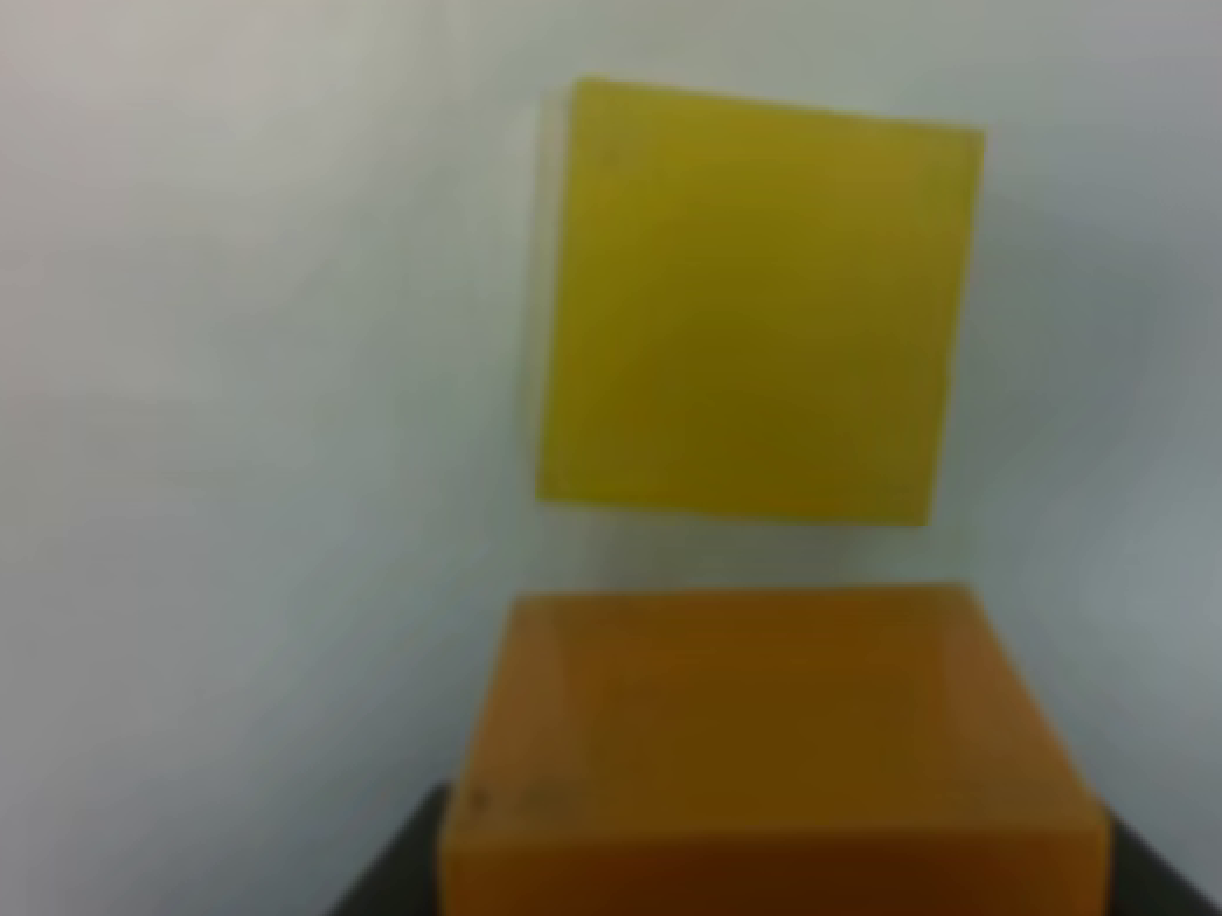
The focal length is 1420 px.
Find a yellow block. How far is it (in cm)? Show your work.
Location: (765, 255)
Edge pixels: (738, 512), (779, 105)
Size in the image = √((779 - 738)² + (512 - 105)²) = 409 px
Actual size ≈ 3.9 cm
Distance from the camera = focal length · actual size / size in the image = 1420 · 3.9 / 409 = 13.5 cm
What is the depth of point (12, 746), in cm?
17.4
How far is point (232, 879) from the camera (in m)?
0.103
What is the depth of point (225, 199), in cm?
16.3
